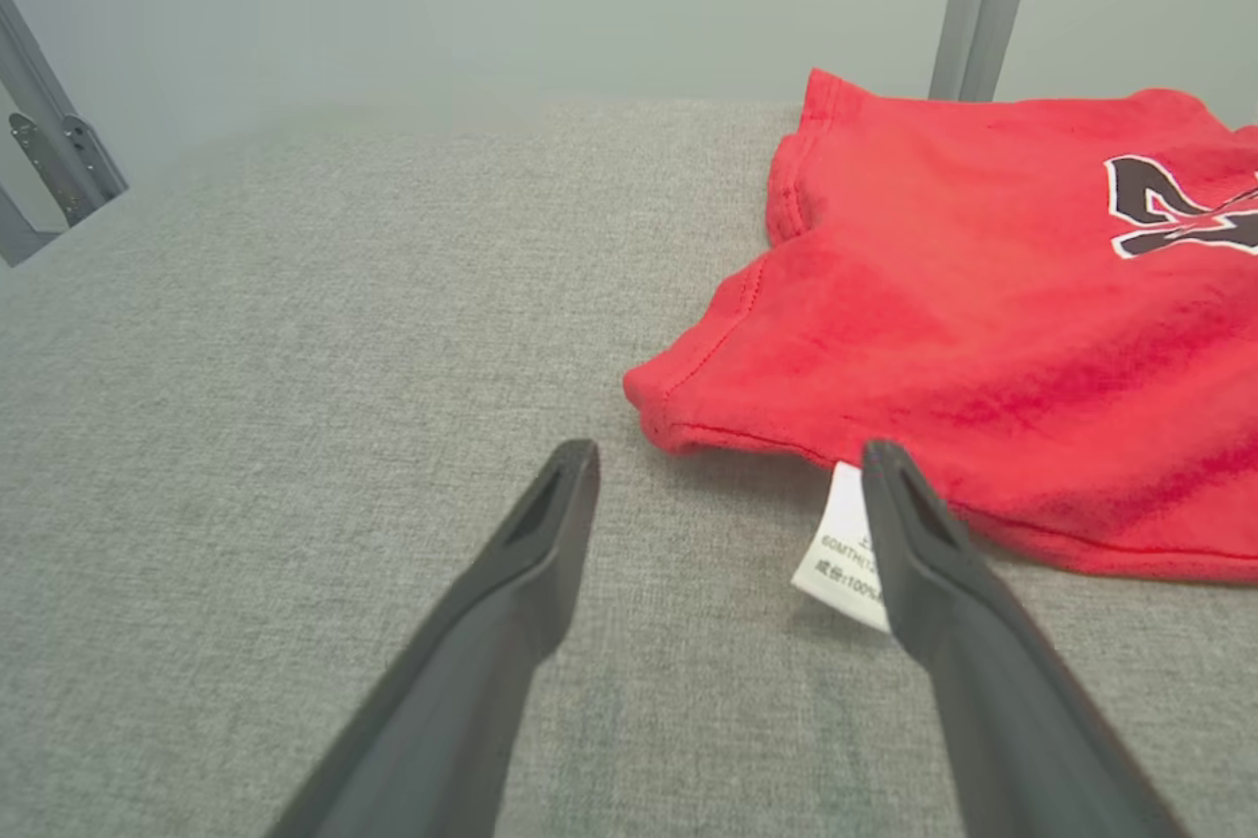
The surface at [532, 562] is 7 centimetres above the tabletop.
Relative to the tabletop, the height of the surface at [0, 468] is 0 centimetres.
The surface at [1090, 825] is 8 centimetres above the tabletop.
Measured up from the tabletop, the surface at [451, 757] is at 7 centimetres.
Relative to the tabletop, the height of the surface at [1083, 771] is 8 centimetres.
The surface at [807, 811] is 0 centimetres above the tabletop.
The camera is 14 centimetres above the tabletop.
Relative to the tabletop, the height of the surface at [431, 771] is 8 centimetres.
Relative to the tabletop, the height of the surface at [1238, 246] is 2 centimetres.
